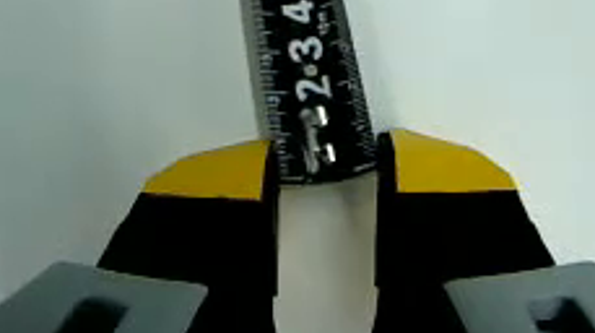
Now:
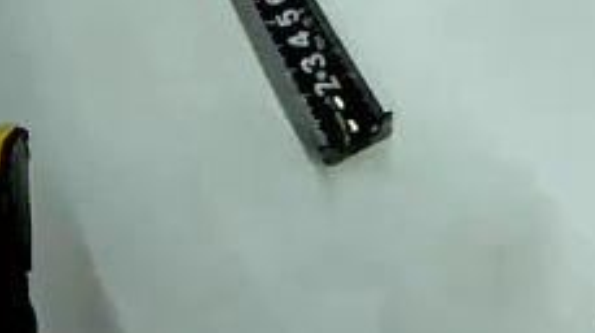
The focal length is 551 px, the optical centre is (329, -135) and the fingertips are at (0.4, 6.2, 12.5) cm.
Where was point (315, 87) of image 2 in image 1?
[297, 84]
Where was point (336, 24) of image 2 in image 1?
out of view
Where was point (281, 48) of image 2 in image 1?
[270, 17]
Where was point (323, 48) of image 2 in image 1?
[325, 33]
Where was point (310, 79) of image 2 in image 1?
[294, 71]
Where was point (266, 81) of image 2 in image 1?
[243, 46]
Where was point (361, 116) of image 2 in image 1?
[344, 145]
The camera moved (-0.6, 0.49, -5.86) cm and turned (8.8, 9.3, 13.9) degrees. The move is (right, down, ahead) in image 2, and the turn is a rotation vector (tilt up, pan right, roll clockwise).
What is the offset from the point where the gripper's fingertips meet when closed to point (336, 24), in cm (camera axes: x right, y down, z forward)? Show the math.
Same point in image 1: out of view, so can't triangulate
Estimated depth ≈ 20.2 cm
Right of the camera ≈ 0.3 cm
Down from the camera ≈ 6.0 cm
Offset = (right, down, depth) - fingertips = (0.3, 6.0, 20.2) - (0.4, 6.2, 12.5) = (-0.1, -0.2, 7.7) cm
Would closing now pinch that exact spot? no
